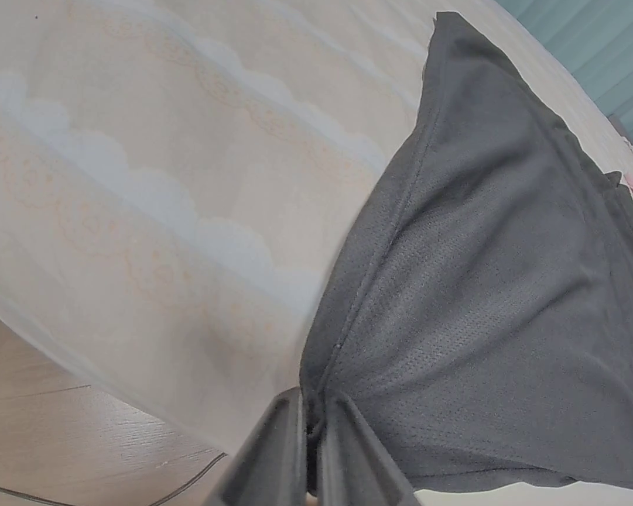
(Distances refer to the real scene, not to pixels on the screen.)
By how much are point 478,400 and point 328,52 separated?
7.88 inches

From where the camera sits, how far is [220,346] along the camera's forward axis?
0.280ft

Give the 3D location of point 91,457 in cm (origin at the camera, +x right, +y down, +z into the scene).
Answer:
(-31.8, 29.8, 32.2)

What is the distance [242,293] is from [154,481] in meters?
0.460

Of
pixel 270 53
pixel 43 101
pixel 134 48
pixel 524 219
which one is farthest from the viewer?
pixel 524 219

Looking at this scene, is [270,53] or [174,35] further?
[270,53]

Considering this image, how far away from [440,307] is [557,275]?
108mm

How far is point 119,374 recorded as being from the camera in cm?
8.0

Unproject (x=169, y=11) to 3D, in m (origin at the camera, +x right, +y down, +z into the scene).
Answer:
(-0.074, -0.121, 0.116)

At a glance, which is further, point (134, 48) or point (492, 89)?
point (492, 89)

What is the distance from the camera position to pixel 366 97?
0.511 feet

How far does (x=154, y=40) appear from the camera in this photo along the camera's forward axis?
10.7cm

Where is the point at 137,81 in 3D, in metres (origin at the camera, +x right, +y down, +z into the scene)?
(-0.070, -0.067, 0.098)

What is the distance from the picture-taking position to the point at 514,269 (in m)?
0.146

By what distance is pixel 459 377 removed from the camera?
117 mm

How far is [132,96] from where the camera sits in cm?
9.5

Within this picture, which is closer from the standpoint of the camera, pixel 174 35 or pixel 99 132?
pixel 99 132

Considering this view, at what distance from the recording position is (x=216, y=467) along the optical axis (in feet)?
1.291

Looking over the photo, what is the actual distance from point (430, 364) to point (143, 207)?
0.383 feet

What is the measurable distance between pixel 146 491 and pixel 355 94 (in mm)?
540

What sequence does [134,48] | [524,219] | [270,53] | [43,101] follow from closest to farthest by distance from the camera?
[43,101] → [134,48] → [270,53] → [524,219]

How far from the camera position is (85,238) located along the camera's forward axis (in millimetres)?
78
